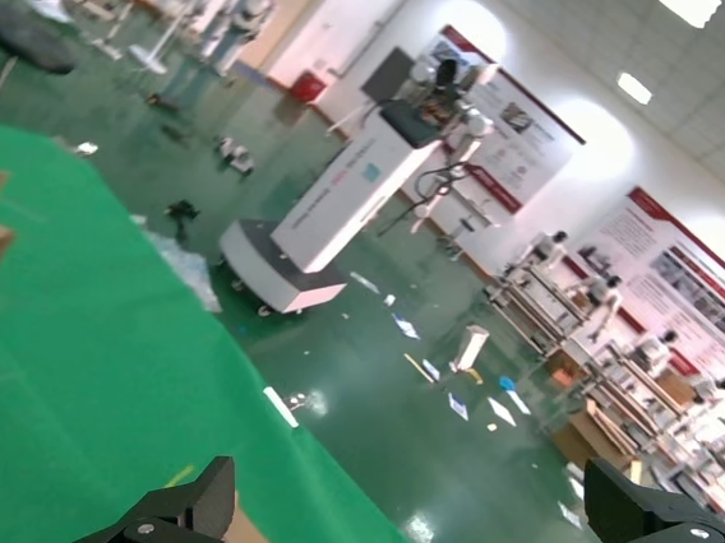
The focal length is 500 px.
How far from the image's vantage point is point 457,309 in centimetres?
571.7

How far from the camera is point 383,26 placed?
29.044ft

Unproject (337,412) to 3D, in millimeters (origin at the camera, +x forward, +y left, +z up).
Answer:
(2334, 115, -653)

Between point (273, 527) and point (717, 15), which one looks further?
point (717, 15)

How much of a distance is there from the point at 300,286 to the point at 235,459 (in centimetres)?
180.3

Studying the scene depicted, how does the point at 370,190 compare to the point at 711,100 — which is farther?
the point at 711,100

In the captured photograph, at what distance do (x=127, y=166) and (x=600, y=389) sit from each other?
6.43 metres

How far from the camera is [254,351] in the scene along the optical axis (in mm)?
2254

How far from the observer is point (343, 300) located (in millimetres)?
3467

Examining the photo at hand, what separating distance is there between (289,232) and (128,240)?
1754mm

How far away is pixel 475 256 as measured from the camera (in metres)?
8.54

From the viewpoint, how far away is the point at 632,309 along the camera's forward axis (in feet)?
25.95

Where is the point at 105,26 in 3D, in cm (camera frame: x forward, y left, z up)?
(439.1, 228.8, 218.7)

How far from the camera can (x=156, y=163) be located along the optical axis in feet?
9.97

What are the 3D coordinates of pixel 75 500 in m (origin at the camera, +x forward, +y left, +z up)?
(0.472, 0.268, -0.214)

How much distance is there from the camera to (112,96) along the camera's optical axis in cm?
335.6

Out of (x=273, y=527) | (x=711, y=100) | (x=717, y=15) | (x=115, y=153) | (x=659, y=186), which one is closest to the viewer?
(x=273, y=527)

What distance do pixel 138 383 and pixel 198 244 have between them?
2128mm

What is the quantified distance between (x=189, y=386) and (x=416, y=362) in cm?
297.4

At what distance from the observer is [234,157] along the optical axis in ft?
12.98

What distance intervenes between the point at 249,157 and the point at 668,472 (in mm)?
6978

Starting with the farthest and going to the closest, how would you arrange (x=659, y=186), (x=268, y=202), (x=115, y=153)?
(x=659, y=186) > (x=268, y=202) > (x=115, y=153)

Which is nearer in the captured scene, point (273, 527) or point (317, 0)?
point (273, 527)
